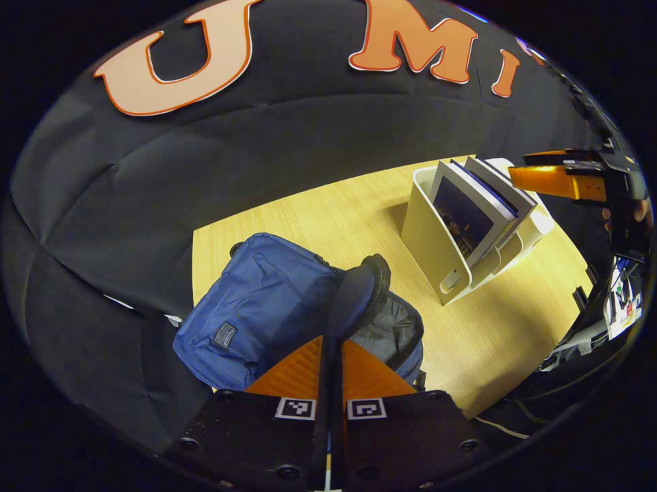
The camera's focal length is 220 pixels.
Tell me the distance from the viewpoint to pixel [428, 121]. In centimetres, please.
50.4 cm
Please report the distance between the lens and pixel [181, 117]. In centimetres, please.
28.1 cm
In this picture, how far from the camera is pixel [196, 329], in centimetres?
31.5 cm
Who's farther from the camera here, pixel [267, 143] or pixel [470, 119]?
pixel [470, 119]
Checking: how far is the blue schoolbag at [261, 307] from my camera right now, in centimetres?
34.5 cm
